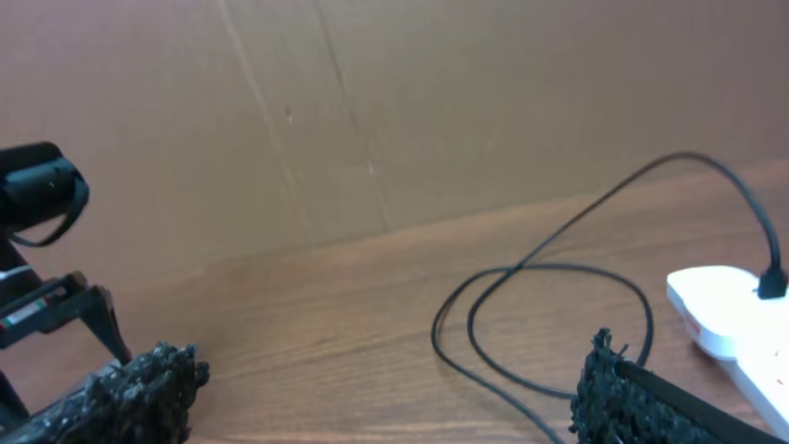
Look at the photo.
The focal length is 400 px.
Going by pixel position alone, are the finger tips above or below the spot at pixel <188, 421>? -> Above.
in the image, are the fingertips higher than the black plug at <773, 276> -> No.
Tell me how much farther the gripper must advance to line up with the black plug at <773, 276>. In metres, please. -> About 0.159 m.
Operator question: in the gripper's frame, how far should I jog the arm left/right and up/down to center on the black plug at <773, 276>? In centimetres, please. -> Right: 25.8 cm and down: 7.5 cm.
